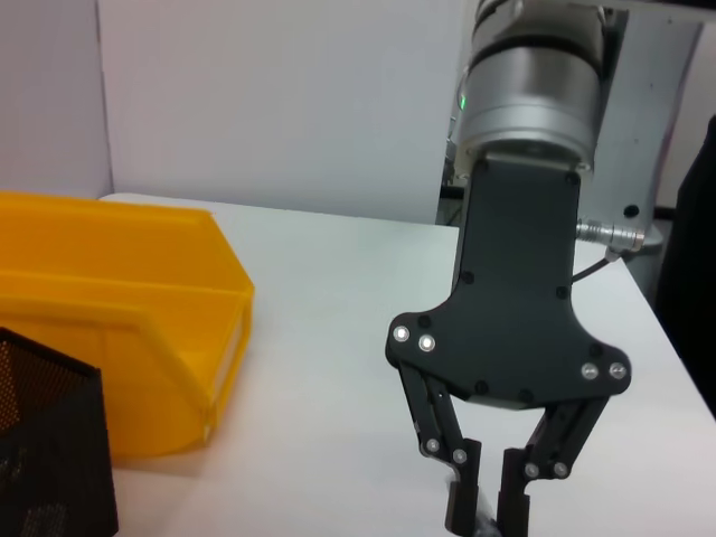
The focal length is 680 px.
Between the trash can at x=113, y=324 and the surface at x=368, y=19, the lens is nearest to the trash can at x=113, y=324.
Looking through the camera, the pen holder at x=46, y=446 is about 12 inches away.
As far as I can tell, the surface at x=367, y=248 is 29 inches from the camera.
Measured in 3D, the distance from the trash can at x=113, y=324 to the pen holder at x=46, y=446 is 3 inches.
Measured in 3D, the distance from the surface at x=36, y=53 to the surface at x=367, y=248 is 14 inches.
The surface at x=624, y=28 sits deeper in the scene than the surface at x=71, y=480, by 59 inches.
